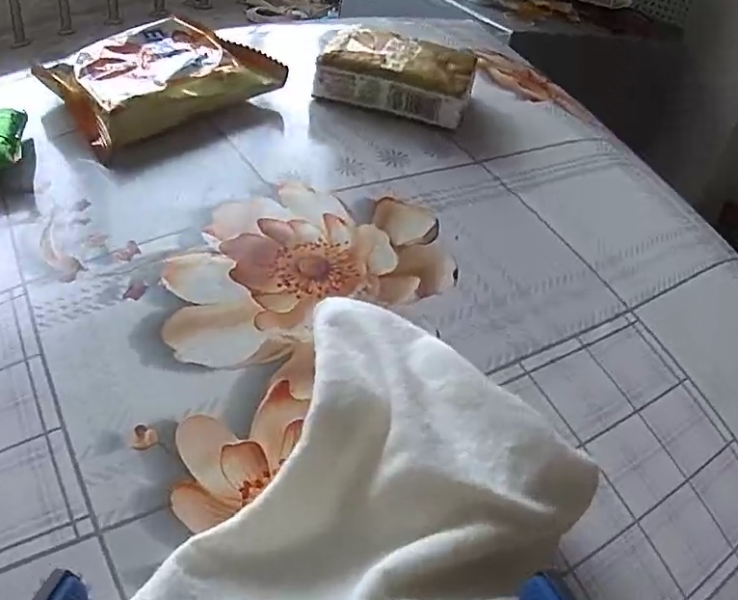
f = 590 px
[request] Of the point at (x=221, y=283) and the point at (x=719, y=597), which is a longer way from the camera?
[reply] the point at (x=221, y=283)
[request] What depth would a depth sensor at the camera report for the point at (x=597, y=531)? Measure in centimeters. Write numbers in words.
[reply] fifteen centimetres
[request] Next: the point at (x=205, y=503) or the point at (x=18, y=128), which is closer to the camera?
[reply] the point at (x=205, y=503)
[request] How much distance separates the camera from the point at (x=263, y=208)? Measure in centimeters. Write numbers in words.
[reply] twenty-two centimetres
